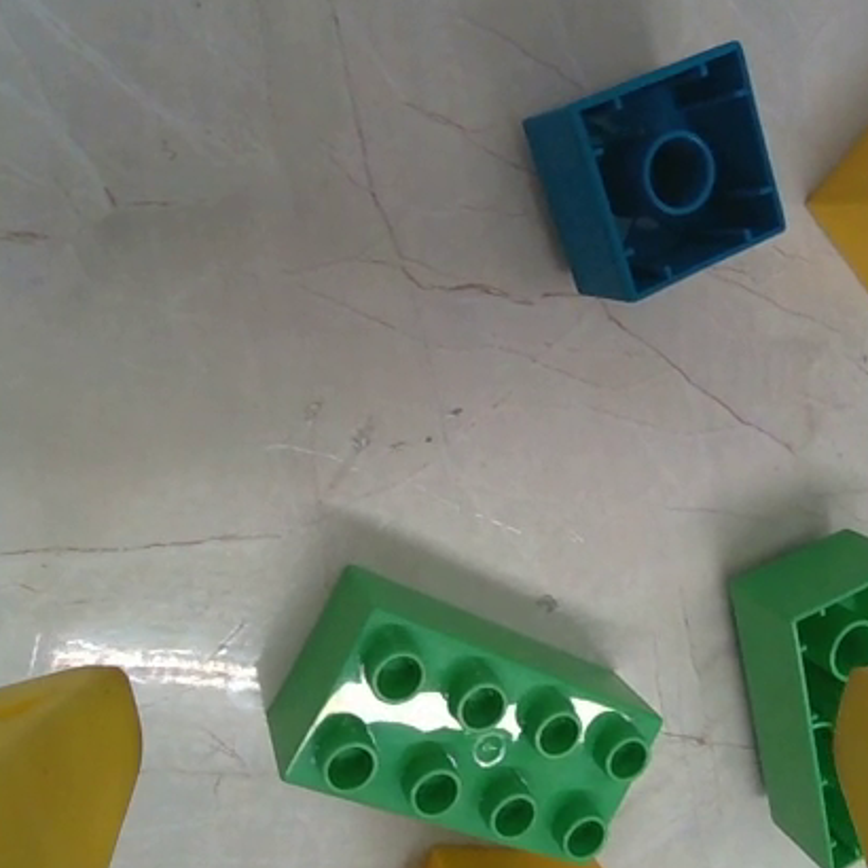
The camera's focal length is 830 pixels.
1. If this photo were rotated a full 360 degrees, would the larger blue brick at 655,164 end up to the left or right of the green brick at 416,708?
Right
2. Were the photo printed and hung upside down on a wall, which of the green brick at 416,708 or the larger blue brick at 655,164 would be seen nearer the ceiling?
The green brick
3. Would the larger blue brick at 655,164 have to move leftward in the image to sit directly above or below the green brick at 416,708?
Yes
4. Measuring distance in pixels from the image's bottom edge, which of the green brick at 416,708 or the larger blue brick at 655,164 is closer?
The green brick
